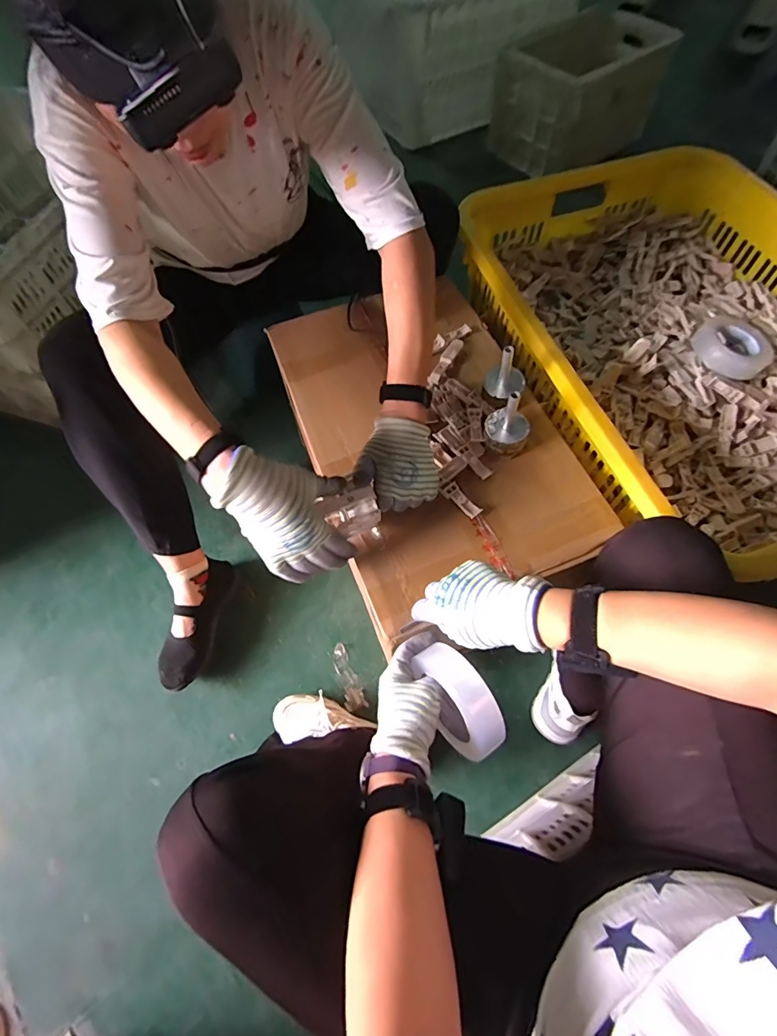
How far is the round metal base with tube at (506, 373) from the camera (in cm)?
66.5
